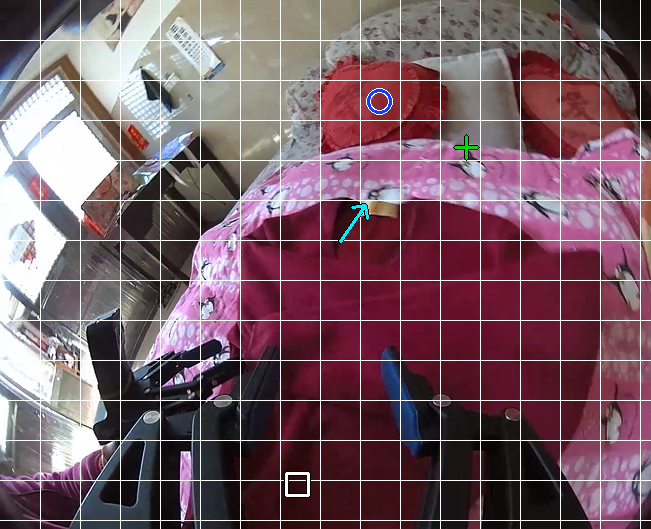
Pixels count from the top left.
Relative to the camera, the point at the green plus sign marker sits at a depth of 27.4 centimeters.
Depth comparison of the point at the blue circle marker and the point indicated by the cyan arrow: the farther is the point at the blue circle marker.
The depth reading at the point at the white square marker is 18.7 centimeters.
